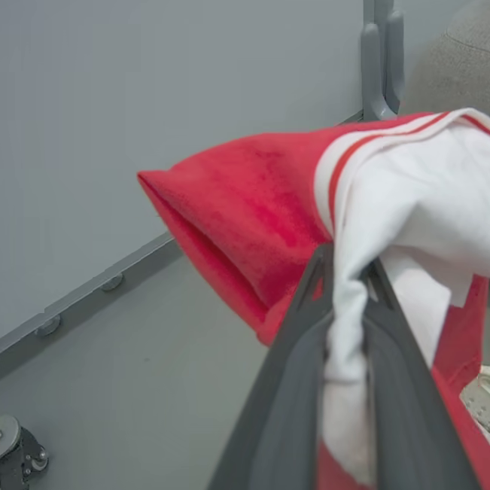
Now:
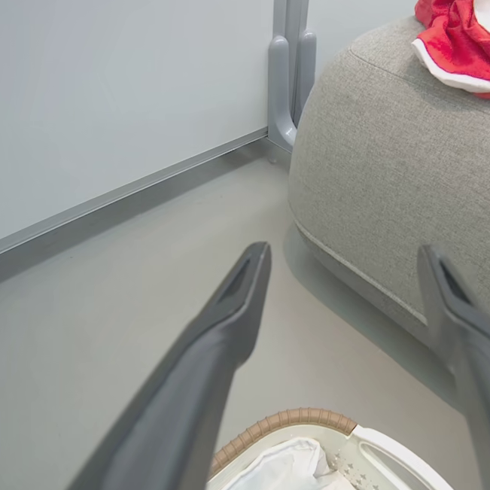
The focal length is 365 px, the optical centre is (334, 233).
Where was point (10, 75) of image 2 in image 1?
[169, 100]
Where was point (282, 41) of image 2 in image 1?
[373, 27]
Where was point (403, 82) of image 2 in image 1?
out of view
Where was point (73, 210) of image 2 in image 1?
hidden
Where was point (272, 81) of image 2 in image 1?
[364, 67]
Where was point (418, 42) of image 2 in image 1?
out of view
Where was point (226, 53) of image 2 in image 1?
[324, 49]
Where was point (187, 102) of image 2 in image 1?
[295, 99]
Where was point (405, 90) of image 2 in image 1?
out of view
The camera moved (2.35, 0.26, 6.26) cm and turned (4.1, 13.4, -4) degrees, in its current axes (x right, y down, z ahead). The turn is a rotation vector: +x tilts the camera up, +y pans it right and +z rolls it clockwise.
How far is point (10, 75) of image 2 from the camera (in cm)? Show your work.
Match in image 1: (169, 100)
Lens distortion: too large to triangulate
Depth by eye: about 34.8 cm
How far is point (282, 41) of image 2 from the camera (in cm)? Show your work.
Match in image 1: (373, 27)
Lens distortion: small
Corrected for the turn = (373, 27) rotated by (-4.1, -13.4, 4) degrees = (300, 61)
Parallax in y = 61 - 41 = 20 px
Pixels from centre = 61 - 233 = -172 px
Depth = (focal length * move down - pixels from centre * move ahead) / parallax = (365 * 0.26 - (-172) * 6.26) / 20 = (94.9 - (-1076.72)) / 20 = 1171.62 / 20 = 58.6 cm
